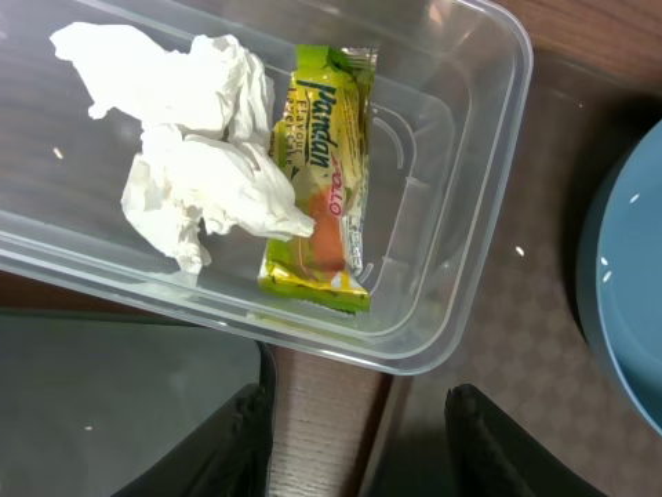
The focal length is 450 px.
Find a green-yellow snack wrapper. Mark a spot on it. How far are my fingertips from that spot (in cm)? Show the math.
Where the fingertips would meet: pixel (351, 408), depth ≈ 9.5 cm
Green-yellow snack wrapper: pixel (312, 267), depth ≈ 22.0 cm
Ahead = object depth - fingertip depth = 22.0 - 9.5 = 12.5 cm
Right of the fingertips ≈ -2.1 cm
Down from the fingertips ≈ -2.5 cm
Distance = sqrt(ahead^2 + right^2 + down^2) = sqrt(12.5^2 + (-2.1)^2 + (-2.5)^2) = 12.9 cm
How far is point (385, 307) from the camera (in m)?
0.244
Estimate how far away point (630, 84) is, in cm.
27.5
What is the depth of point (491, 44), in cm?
16.4
